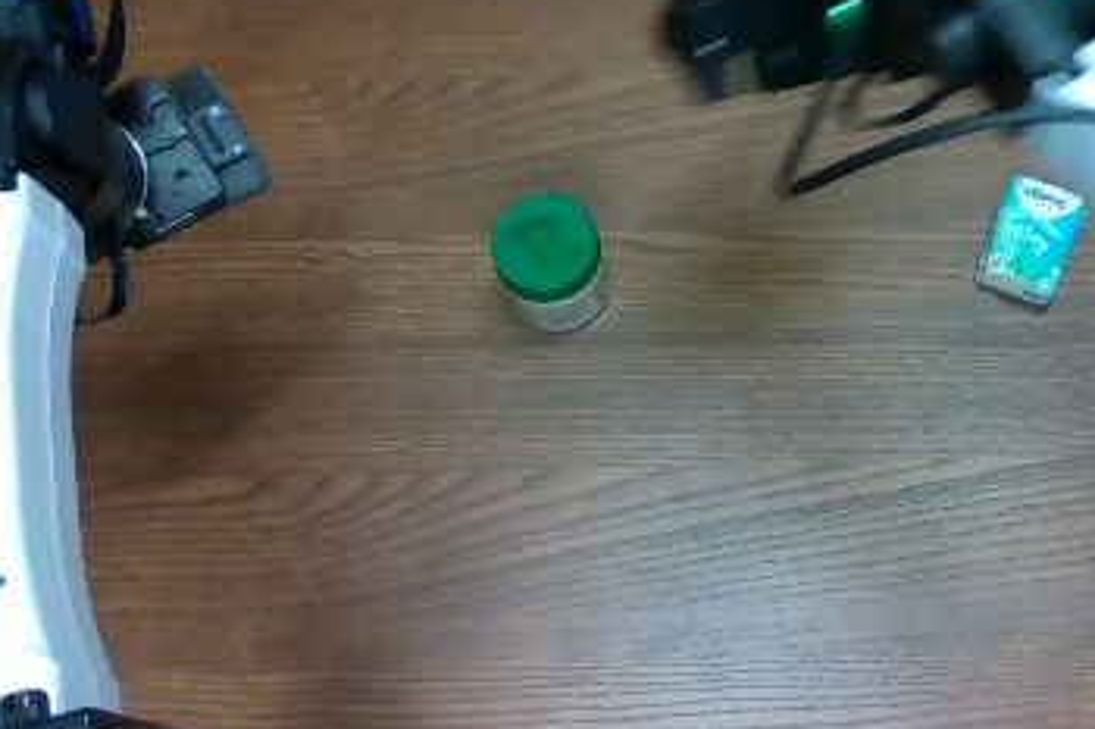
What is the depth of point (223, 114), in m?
0.685
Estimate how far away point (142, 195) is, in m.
0.628
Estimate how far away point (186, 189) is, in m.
0.659
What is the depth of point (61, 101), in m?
0.492
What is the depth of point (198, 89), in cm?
69.0
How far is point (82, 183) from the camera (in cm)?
51.0
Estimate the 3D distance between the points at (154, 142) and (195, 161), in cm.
2.0
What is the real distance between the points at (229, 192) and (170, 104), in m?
0.049
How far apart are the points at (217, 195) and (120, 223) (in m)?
0.051
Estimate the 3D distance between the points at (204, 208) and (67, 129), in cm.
17.7
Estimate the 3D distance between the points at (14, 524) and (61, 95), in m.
0.156
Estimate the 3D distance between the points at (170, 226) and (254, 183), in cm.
4.5
